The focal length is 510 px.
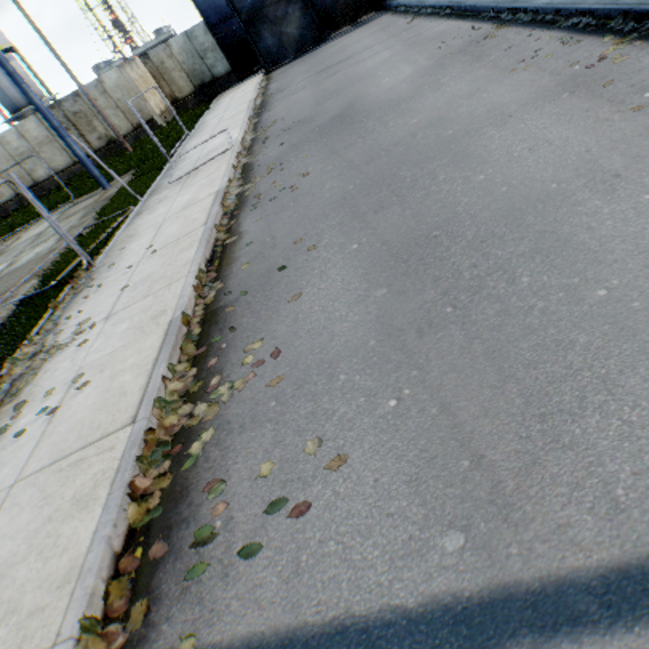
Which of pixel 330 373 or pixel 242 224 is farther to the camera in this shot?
pixel 242 224

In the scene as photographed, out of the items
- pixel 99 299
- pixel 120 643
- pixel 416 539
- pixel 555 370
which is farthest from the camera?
pixel 99 299

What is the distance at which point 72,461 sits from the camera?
5.20m

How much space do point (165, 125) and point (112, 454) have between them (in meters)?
25.4

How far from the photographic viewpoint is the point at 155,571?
3.88 m

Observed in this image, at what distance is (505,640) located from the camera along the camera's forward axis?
2.40 metres

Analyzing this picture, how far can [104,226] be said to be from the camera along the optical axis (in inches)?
532

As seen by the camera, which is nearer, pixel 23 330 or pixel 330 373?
pixel 330 373

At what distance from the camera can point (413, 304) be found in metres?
4.57

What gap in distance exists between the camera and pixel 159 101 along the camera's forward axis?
27.4 metres

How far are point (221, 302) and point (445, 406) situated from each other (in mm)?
3936

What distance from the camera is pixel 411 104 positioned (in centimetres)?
929

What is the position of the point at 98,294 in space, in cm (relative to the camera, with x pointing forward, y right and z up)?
(902, -375, 58)

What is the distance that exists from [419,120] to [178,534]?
7129 millimetres

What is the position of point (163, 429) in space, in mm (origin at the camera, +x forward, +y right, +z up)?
(5130, -1472, -928)

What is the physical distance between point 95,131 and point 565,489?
2939cm

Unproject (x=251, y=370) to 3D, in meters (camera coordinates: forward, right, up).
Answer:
(5.16, -0.68, -0.40)

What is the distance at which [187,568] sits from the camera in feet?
12.3

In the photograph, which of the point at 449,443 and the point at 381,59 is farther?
the point at 381,59

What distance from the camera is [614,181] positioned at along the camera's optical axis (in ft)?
14.2

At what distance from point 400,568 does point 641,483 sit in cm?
132

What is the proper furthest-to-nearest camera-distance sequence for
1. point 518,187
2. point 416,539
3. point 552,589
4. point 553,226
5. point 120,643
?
point 518,187, point 553,226, point 120,643, point 416,539, point 552,589

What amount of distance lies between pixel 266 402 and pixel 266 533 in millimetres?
1265
